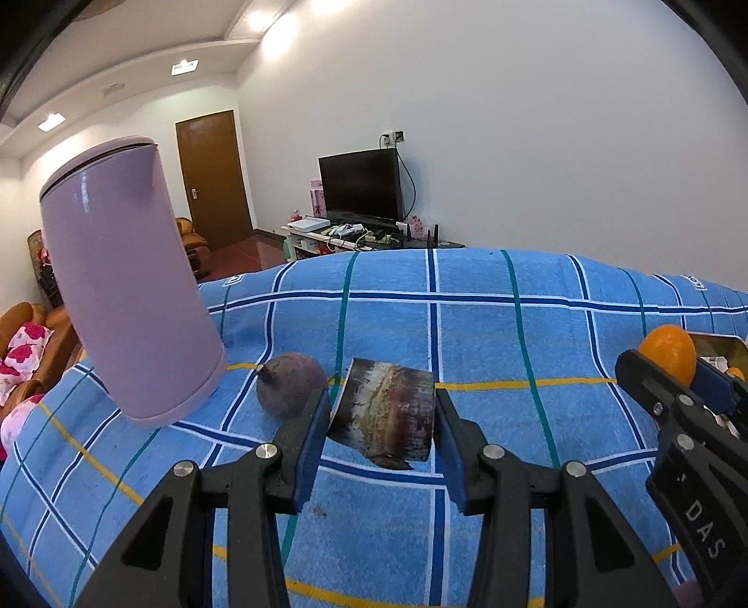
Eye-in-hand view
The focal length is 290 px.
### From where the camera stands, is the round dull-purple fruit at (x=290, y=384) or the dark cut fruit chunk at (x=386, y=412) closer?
Looks like the dark cut fruit chunk.

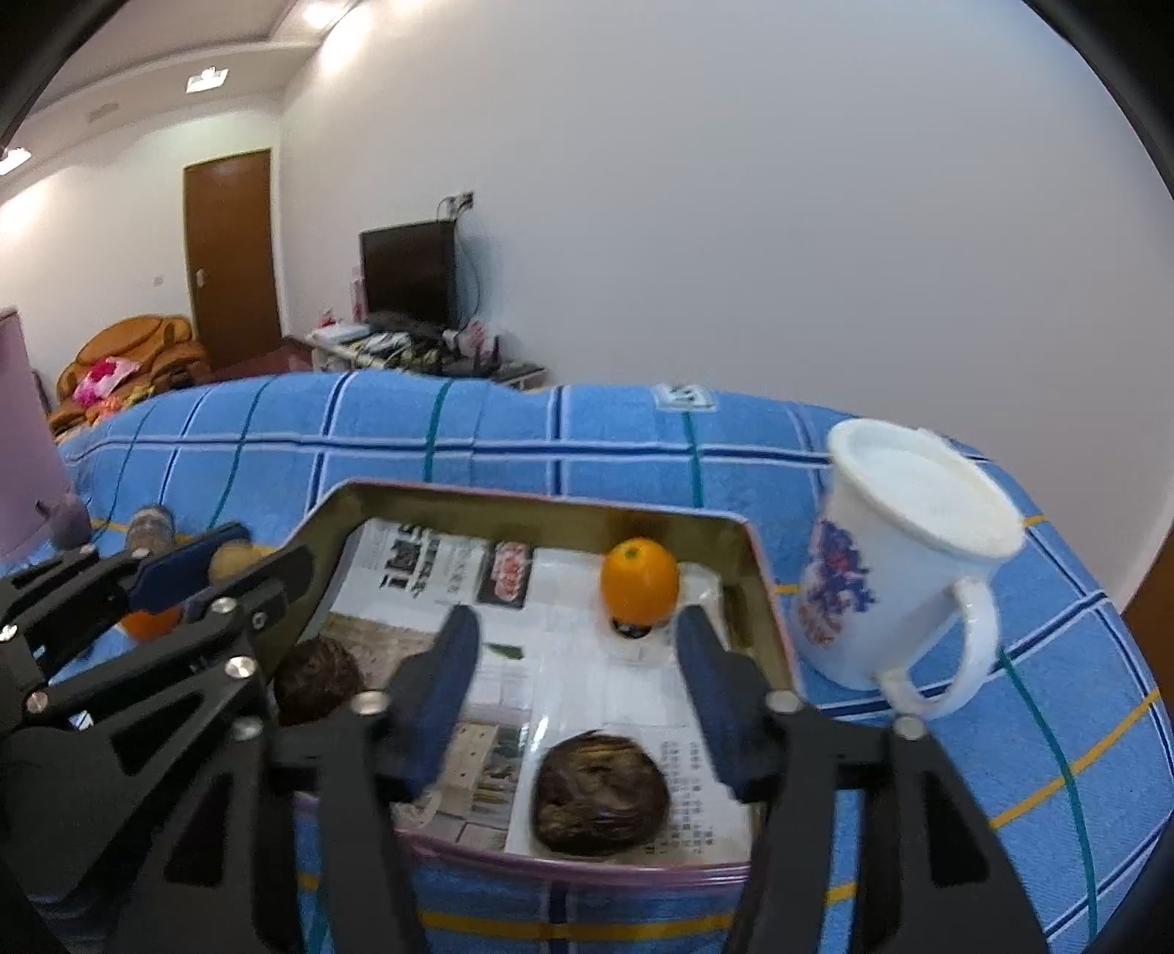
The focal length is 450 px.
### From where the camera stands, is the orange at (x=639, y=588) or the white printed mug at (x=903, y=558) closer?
Looks like the white printed mug.

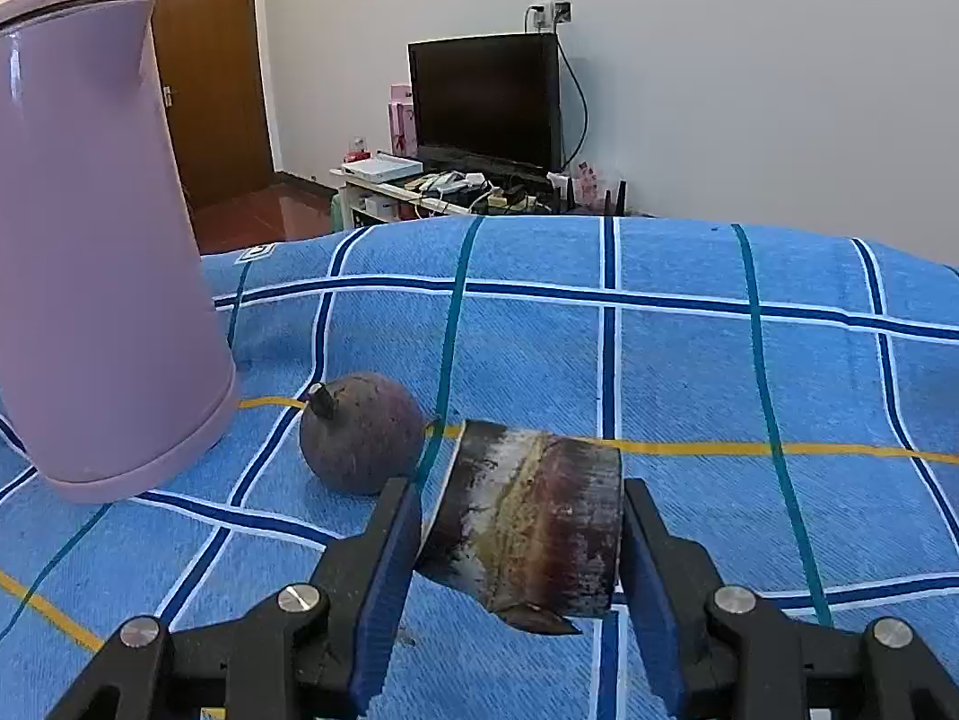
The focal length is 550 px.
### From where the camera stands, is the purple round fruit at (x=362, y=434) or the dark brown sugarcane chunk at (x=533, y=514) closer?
Looks like the dark brown sugarcane chunk.

